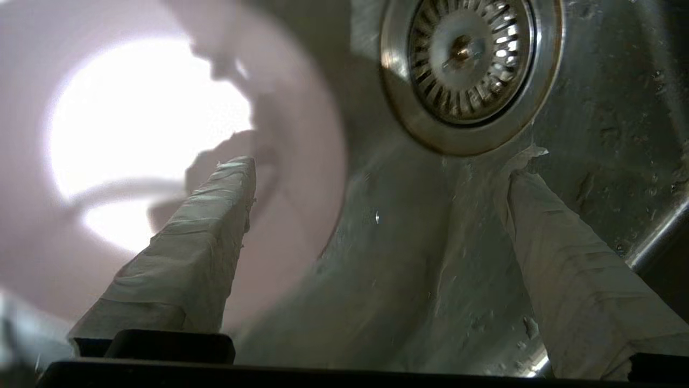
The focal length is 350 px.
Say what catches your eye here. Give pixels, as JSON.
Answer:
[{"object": "drain", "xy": [468, 65]}, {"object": "pink dish", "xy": [134, 135]}]

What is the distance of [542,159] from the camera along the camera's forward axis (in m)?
0.235

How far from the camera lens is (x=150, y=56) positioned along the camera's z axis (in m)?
0.153

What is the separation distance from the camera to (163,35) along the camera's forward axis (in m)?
0.152

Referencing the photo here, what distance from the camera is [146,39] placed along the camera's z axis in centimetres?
15.0

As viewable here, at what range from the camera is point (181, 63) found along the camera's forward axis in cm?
15.8

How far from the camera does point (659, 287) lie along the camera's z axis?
27.1cm

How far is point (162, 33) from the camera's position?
152mm

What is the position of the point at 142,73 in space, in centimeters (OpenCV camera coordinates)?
(-9.2, -5.5, 15.5)

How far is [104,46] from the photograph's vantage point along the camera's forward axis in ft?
0.479
